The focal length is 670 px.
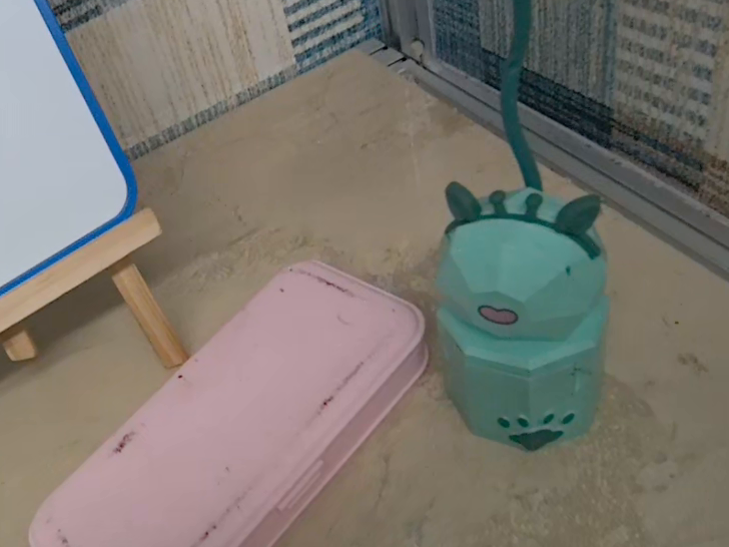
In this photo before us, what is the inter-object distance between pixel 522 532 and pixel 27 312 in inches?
9.42

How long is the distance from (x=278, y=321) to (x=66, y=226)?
0.121 metres

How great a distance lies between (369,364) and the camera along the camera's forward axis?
1.077 feet

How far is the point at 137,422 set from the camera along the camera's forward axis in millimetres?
318

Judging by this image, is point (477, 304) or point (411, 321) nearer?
point (477, 304)

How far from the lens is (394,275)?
16.18 inches

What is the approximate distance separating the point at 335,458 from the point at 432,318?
3.92 inches

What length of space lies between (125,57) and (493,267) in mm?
402

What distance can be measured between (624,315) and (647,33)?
0.577 feet

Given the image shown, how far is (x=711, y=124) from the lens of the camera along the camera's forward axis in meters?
0.453

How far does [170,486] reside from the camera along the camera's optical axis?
0.291 metres

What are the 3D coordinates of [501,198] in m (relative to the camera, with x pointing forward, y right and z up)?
(0.279, 0.046, 0.026)

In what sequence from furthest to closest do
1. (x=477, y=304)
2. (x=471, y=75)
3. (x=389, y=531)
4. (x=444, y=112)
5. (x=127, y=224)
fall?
(x=471, y=75) → (x=444, y=112) → (x=127, y=224) → (x=389, y=531) → (x=477, y=304)

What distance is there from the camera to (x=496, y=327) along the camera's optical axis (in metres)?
0.285

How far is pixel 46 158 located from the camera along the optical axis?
317mm

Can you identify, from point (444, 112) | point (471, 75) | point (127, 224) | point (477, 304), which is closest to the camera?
point (477, 304)

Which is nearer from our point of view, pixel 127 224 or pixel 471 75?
pixel 127 224

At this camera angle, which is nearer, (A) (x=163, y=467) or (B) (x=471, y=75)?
(A) (x=163, y=467)

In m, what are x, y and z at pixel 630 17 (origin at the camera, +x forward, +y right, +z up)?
(0.465, 0.145, 0.140)

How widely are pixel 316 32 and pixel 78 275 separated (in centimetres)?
37.8

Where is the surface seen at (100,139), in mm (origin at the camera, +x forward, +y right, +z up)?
(328, -135, 65)

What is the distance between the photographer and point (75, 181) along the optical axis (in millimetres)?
325

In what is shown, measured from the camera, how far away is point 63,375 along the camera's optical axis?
15.36 inches
